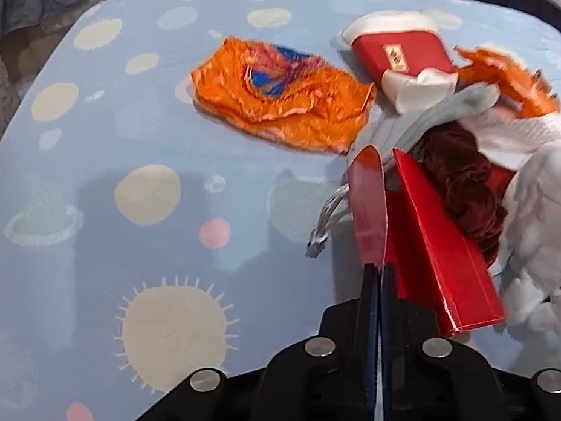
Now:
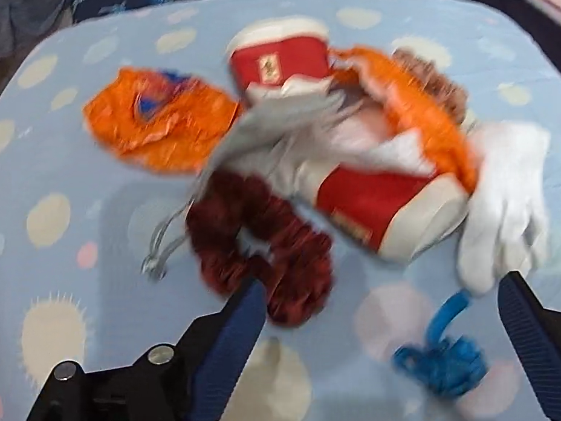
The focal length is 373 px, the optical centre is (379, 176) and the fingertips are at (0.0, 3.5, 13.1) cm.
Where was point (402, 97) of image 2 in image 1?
[540, 99]
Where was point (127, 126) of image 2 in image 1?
[246, 97]
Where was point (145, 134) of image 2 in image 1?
[280, 107]
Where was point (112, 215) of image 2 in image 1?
[241, 190]
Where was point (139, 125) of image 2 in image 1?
[259, 98]
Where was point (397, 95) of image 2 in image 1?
[537, 97]
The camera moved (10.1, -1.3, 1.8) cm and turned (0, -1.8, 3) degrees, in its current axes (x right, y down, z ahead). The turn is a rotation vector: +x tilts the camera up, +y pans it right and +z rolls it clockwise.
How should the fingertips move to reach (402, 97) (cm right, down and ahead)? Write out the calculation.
Match in image 1: (540, 99)
Lens distortion: too large to triangulate
Depth by eye: about 21.2 cm
Right of the camera = (x - centre x) * depth / focal length = (402 - 379) * 21.2 / 373 = 1.3 cm
Down from the camera = (y - centre y) * depth / focal length = (97 - 176) * 21.2 / 373 = -4.5 cm
From the fingertips = (right, down, depth) - fingertips = (1.3, -4.5, 21.2) - (0.0, 3.5, 13.1) = (1.3, -8.0, 8.1) cm
Between the fingers? no
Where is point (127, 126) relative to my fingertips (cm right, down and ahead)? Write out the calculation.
Match in image 1: (246, 97)
Lens distortion: too large to triangulate
Depth by eye: about 23.5 cm
Right of the camera: about -19.2 cm
Down from the camera: about -3.8 cm
From the fingertips = (right, down, depth) - fingertips = (-19.2, -3.8, 23.5) - (0.0, 3.5, 13.1) = (-19.2, -7.3, 10.4) cm
Between the fingers? no
